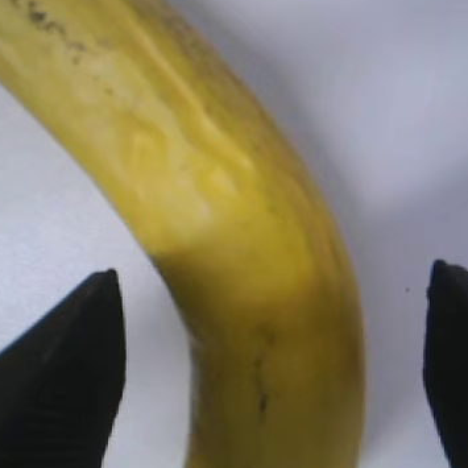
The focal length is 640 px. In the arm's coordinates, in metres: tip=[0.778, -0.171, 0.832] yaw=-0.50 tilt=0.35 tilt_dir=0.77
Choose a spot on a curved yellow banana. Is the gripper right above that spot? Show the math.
Curved yellow banana: pixel (212, 203)
Where the gripper would land: (273, 313)
Error right in the image ≈ -0.011 m
Error up in the image ≈ 0.022 m
Image right, in the arm's axes = (cos(yaw), sin(yaw)) = (cos(-0.50), sin(-0.50)) = (0.878, -0.479)
Image up, in the arm's axes = (-sin(yaw), cos(yaw)) = (0.479, 0.878)
Move = error right · image right + error up · image up = -0.011 · (0.878, -0.479) + 0.022 · (0.479, 0.878) = (0.001, 0.025) m
Goal = tip + move = (0.778, -0.171) + (0.001, 0.025) = (0.779, -0.146) m
Length of the move = √(0.001² + 0.025²) = 0.025 m
Lined up (within 0.02 m)? 0.025 ≥ 0.02, so no
